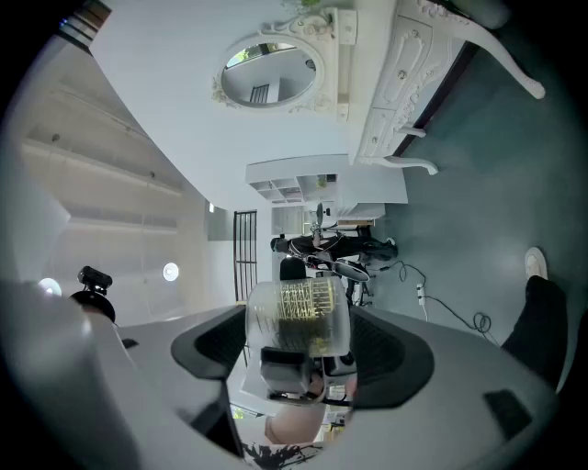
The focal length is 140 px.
From the camera, how far is the point at <241, 294>, in m?

4.22

how far past the point at <353, 117> is the point at <229, 247>, depth-wise
In m, please.

3.61

What is the depth value of the point at <312, 346>, in m?

0.08

Tell me how far it is between the point at <229, 247> and the point at <312, 346>. In m, please.

4.74

Of the two, the point at <259, 156> and the point at <209, 130>, which is closest to the camera?

point at <209, 130>

Less than 0.6 m from the camera: is that where the point at <383, 196> is?

No

